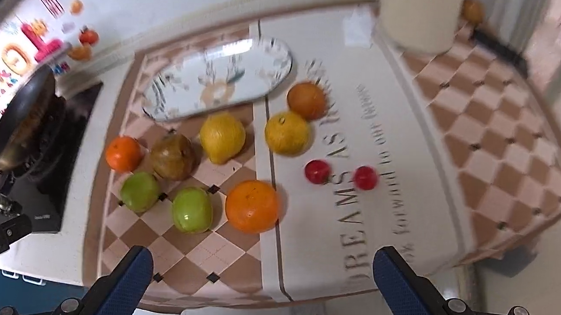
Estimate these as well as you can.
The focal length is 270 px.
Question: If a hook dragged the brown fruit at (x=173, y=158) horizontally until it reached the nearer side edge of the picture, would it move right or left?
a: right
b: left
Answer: b

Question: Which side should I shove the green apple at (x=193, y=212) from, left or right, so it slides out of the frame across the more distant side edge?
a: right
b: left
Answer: b

